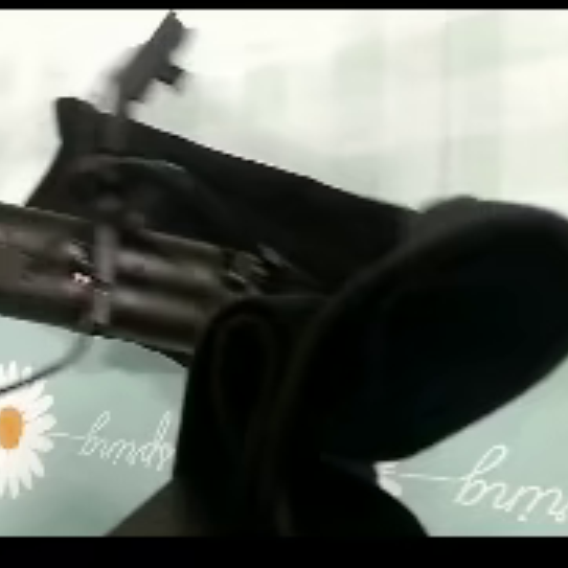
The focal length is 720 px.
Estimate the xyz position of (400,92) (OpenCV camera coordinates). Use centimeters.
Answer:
(7.7, -12.8, 49.1)

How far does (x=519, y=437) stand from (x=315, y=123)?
25.4cm

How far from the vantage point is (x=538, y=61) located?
448mm

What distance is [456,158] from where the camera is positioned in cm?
46.5

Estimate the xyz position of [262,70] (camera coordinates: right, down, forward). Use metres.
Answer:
(-0.017, -0.162, 0.552)

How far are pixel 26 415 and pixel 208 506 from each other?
53.8cm

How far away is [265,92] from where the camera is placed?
548mm

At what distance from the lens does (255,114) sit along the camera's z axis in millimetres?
549

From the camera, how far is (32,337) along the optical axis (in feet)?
2.106

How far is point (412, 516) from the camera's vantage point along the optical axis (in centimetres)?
44.0

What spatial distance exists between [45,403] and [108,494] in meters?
0.109

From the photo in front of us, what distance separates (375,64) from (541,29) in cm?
10.7

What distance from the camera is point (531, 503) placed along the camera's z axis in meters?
0.405

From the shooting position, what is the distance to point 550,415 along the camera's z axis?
410mm

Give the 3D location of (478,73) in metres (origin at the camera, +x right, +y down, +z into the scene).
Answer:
(0.122, -0.132, 0.466)

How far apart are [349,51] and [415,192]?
0.390 ft

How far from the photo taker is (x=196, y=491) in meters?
0.147

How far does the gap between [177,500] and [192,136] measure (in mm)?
464

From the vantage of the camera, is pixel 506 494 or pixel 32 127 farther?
pixel 32 127

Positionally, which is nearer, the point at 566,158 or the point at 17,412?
the point at 566,158

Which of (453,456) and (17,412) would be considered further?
(17,412)
